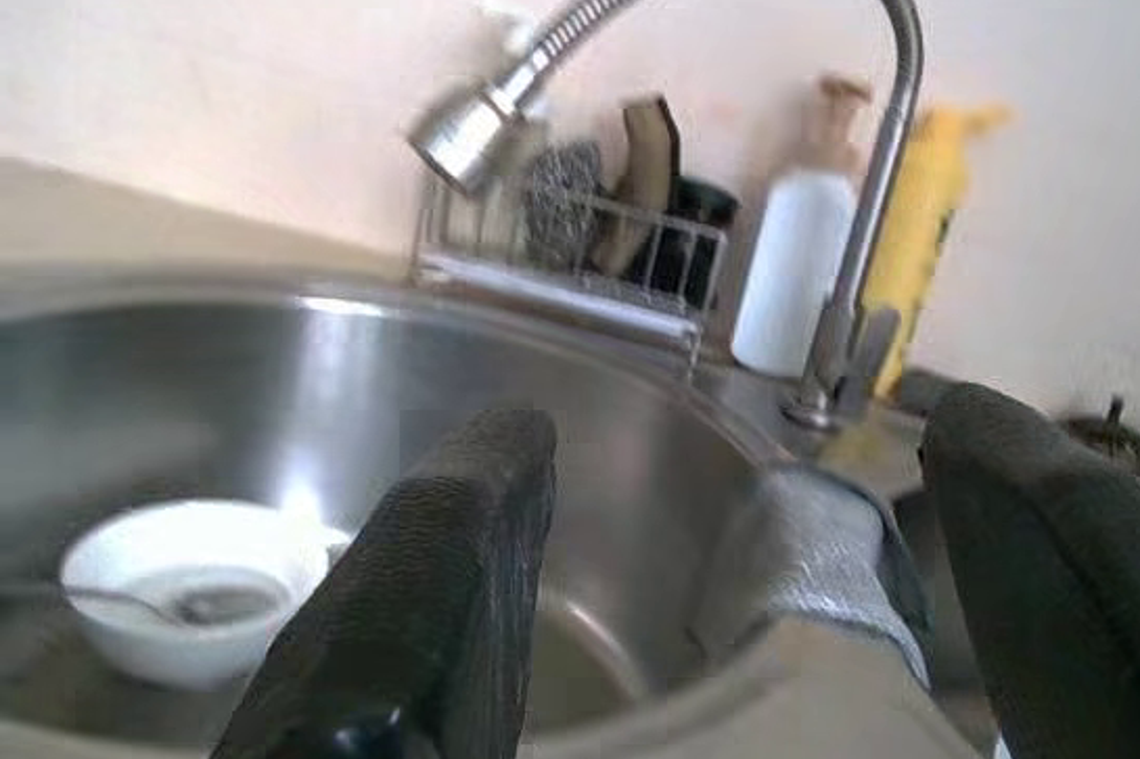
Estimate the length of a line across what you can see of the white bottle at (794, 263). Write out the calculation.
Real size ≈ 18.8 cm
Edges: (765, 373), (845, 81)
Apparent size = √((845 - 765)² + (373 - 81)²) = 303 px
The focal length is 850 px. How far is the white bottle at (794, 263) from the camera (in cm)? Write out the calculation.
Distance from the camera = focal length · real size / apparent size = 850 · 18.8 / 303 = 52.7 cm
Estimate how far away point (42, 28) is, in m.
0.607
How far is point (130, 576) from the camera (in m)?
0.419
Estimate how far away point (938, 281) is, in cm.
58.0
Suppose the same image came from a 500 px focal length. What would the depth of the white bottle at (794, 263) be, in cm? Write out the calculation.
Distance from the camera = focal length · real size / apparent size = 500 · 18.8 / 303 = 31.0 cm
